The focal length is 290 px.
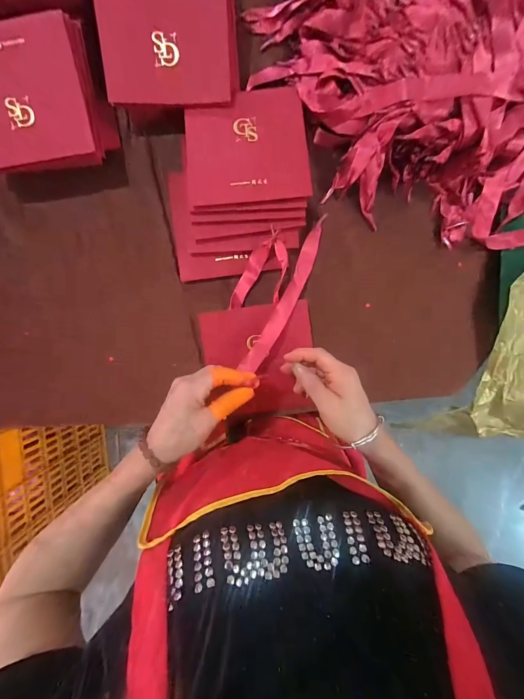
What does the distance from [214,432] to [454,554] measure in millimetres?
305

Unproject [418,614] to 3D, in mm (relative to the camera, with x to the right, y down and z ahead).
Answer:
(90, 152, 167)

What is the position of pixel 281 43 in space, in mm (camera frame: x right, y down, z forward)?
(25, -380, 362)

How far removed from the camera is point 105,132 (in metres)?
0.348

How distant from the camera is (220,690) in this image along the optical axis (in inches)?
5.57

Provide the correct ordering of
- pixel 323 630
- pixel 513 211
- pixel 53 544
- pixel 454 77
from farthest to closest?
pixel 513 211 > pixel 454 77 > pixel 53 544 > pixel 323 630

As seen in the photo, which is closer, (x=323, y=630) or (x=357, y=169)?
(x=323, y=630)

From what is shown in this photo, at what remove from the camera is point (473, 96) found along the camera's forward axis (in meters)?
0.305

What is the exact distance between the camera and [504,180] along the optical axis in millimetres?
348

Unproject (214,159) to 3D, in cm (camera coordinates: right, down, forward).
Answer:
(-5.6, -22.4, 34.4)

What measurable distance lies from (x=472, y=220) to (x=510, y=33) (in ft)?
0.580

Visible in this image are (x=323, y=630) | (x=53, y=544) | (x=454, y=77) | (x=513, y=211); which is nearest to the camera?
(x=323, y=630)

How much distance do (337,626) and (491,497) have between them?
1.063 metres

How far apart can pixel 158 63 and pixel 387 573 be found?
0.521 metres

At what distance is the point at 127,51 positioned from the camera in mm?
323

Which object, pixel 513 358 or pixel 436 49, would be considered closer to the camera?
pixel 436 49

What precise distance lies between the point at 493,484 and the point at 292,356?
1014 millimetres

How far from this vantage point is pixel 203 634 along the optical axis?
156 mm

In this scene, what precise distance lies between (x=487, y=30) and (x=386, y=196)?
6.65 inches

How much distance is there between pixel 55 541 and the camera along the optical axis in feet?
0.888

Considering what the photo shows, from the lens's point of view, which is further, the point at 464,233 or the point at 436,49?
the point at 464,233

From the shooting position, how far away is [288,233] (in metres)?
0.361

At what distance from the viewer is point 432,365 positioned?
39.5cm
